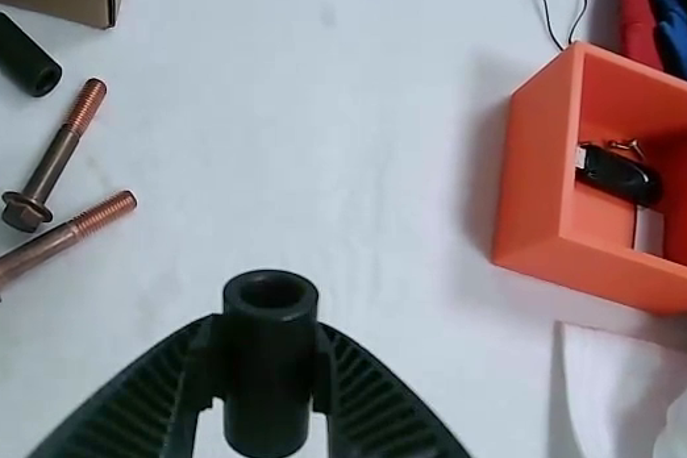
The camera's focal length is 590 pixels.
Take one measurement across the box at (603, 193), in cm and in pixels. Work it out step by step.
Real size ~ 11.4 cm
Endpoints: (592, 294), (620, 56)
Size in pixels = sqrt((620 - 592)**2 + (294 - 56)**2) = 240 px
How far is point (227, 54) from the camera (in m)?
0.289
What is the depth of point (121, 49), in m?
0.276
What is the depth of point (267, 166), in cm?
27.8
